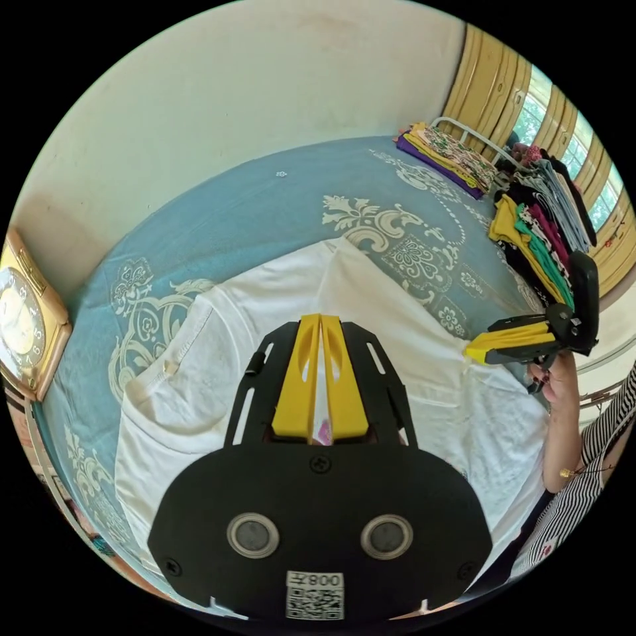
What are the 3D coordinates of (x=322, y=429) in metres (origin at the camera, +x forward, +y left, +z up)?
(0.234, -0.004, -0.149)

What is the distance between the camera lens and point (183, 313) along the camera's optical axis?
0.945 ft

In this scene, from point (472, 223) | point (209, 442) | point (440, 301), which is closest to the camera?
point (209, 442)

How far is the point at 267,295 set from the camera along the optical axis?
0.303m

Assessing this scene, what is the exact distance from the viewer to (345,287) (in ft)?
1.056

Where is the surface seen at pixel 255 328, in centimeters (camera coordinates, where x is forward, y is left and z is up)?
(28.4, 10.2, -0.9)

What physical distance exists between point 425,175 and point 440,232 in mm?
428

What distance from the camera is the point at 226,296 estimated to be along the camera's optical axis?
0.288 meters

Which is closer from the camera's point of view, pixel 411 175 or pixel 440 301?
pixel 440 301

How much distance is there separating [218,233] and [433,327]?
487mm

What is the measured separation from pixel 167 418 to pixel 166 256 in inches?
13.51

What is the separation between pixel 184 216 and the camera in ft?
1.221

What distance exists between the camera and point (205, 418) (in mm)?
229

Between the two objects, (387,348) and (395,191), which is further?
(395,191)

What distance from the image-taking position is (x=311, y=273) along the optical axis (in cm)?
32.7

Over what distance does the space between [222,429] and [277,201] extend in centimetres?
49.2

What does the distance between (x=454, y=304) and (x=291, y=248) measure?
367mm

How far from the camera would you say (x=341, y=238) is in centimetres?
36.6

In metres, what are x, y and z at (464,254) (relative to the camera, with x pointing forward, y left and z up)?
(0.405, -0.406, 0.189)

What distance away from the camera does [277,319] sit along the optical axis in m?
0.293

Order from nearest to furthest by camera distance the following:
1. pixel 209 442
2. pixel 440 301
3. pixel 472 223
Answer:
pixel 209 442, pixel 440 301, pixel 472 223

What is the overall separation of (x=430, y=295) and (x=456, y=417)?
9.64 inches
